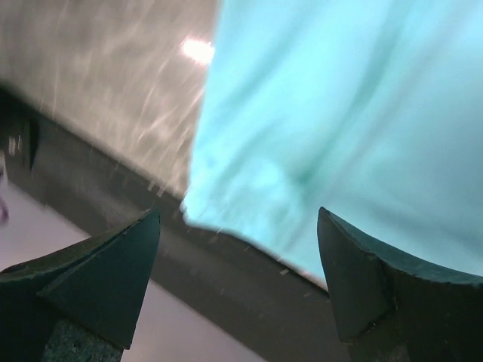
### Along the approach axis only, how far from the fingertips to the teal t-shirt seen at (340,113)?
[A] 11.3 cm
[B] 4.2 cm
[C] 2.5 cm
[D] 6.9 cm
D

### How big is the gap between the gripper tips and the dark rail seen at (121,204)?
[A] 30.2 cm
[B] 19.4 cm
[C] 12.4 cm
B

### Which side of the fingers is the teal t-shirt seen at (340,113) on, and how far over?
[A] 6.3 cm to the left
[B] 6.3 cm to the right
B

